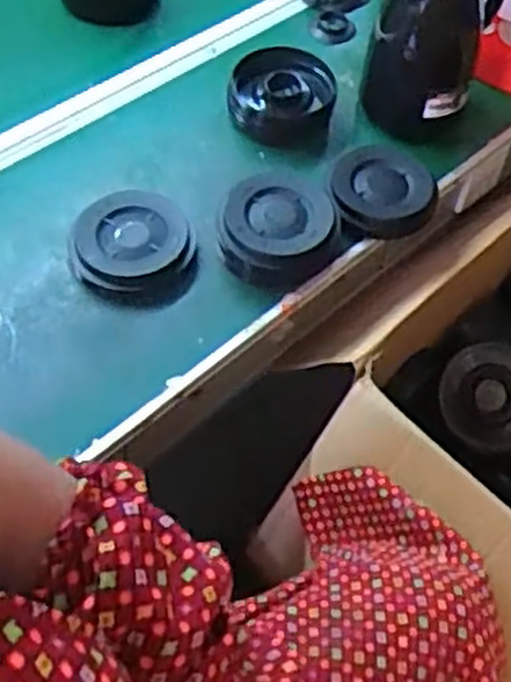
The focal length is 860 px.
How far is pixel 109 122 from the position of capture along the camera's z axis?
0.996m

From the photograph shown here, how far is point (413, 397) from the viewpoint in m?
1.043

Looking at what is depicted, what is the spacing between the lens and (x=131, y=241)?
0.867 m

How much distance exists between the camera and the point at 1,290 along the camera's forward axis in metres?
0.845

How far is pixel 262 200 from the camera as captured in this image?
0.864m

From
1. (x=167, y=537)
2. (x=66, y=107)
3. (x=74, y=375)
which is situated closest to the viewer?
(x=167, y=537)

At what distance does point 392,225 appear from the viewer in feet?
2.902

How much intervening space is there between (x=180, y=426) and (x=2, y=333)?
0.716 ft

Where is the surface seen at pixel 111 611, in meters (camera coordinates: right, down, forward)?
(-0.060, 0.112, 0.393)

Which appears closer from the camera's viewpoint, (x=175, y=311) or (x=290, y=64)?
(x=175, y=311)

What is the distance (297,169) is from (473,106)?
26.1 centimetres

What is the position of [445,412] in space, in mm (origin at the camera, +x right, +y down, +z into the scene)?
(226, 82, 1029)

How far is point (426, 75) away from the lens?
95.8 cm

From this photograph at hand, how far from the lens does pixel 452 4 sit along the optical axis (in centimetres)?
104.9

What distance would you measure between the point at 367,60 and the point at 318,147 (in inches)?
5.78

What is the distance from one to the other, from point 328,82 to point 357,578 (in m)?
0.556

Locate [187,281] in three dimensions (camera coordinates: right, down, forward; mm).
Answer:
(-67, -60, 854)

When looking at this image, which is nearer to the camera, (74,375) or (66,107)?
(74,375)

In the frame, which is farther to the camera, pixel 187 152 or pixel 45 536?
pixel 187 152

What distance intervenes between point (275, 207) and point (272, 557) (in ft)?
1.157

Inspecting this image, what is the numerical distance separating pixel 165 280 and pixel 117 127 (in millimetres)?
250

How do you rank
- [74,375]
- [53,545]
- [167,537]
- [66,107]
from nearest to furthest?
1. [53,545]
2. [167,537]
3. [74,375]
4. [66,107]

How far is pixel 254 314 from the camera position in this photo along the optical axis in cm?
84.2
